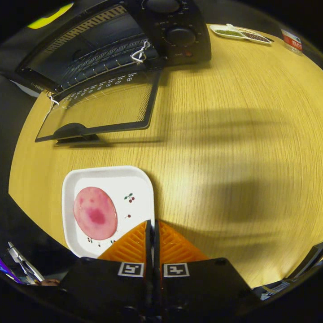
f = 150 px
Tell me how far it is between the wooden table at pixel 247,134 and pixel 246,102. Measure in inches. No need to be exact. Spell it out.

Two inches.

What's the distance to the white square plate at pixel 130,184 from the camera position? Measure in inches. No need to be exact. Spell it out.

Seven inches.

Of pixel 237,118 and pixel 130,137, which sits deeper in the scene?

Pixel 130,137.

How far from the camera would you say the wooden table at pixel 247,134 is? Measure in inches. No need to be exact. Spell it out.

Five inches.

